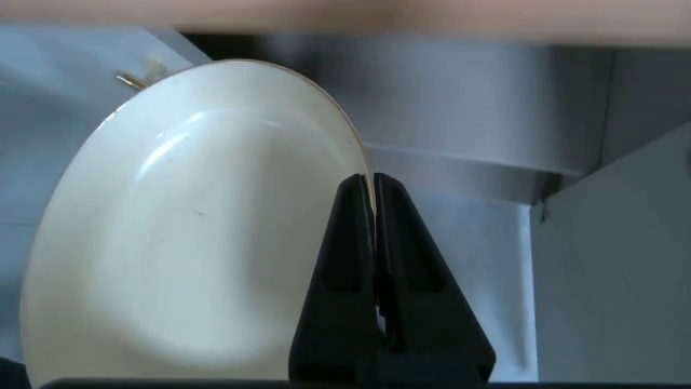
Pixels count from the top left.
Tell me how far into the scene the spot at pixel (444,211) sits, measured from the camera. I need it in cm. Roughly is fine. 88 centimetres
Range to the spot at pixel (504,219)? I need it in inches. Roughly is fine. 33 inches
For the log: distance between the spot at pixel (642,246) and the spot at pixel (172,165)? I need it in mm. 350 millimetres
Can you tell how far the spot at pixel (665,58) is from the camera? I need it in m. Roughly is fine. 0.28 metres
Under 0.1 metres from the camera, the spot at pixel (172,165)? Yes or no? no
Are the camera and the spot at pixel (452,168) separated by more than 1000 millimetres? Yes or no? no
